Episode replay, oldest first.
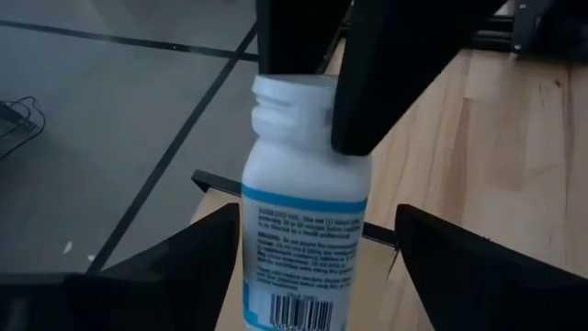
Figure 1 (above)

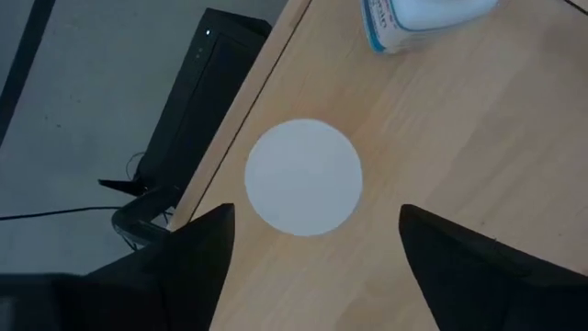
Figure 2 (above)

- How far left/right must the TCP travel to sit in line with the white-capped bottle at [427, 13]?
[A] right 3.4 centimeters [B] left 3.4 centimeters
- [A]
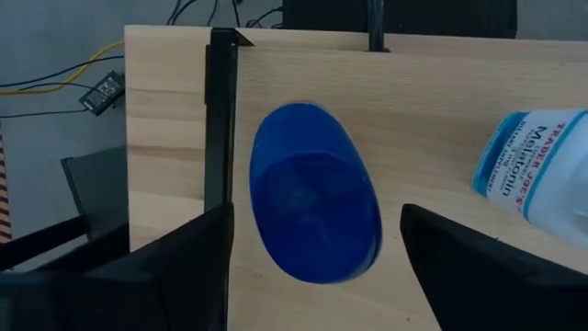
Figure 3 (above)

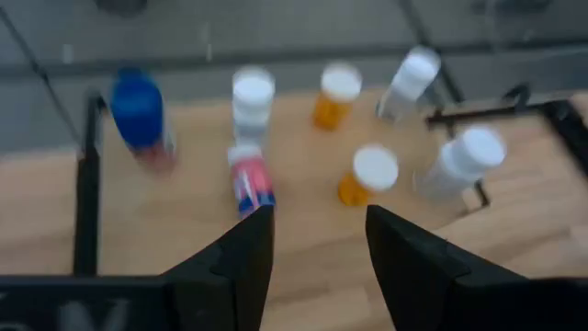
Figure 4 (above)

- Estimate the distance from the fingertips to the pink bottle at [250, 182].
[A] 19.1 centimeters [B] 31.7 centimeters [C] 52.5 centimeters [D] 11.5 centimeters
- [A]
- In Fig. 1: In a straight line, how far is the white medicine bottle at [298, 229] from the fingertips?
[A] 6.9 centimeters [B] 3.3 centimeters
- [B]
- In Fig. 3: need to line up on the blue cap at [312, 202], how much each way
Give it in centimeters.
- left 0.5 centimeters, then up 1.4 centimeters
